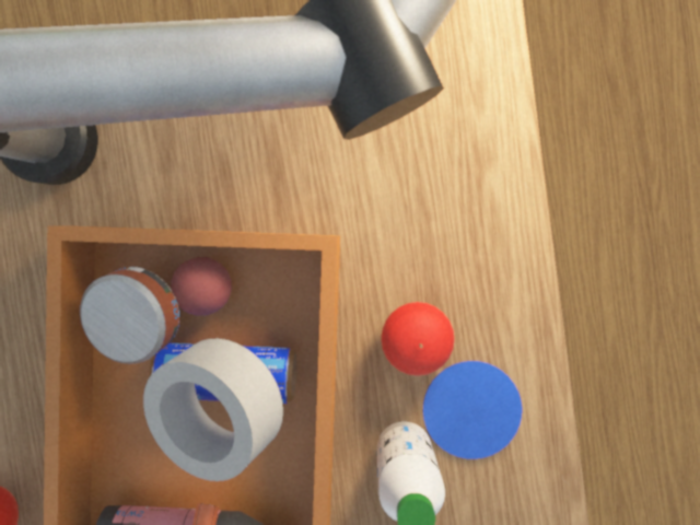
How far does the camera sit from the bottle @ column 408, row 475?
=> 20.8 inches
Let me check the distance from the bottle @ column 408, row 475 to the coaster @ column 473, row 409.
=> 5.6 inches
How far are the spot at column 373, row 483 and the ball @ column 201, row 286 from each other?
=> 10.6 inches
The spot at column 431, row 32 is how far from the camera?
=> 15.3 inches
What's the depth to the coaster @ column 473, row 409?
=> 25.5 inches
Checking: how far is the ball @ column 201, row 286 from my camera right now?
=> 23.3 inches
